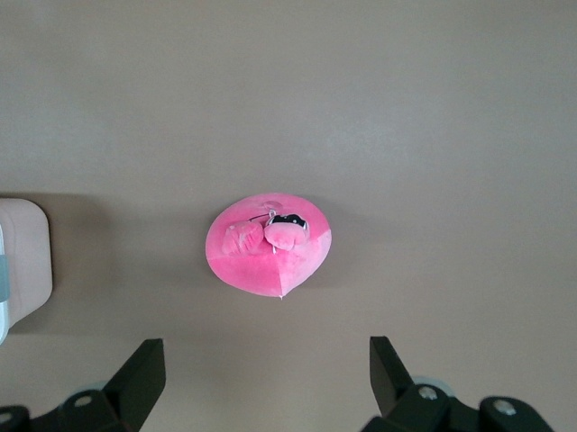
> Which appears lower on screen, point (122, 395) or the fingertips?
point (122, 395)
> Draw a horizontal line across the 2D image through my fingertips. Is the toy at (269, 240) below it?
nope
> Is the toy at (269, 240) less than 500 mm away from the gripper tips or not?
yep
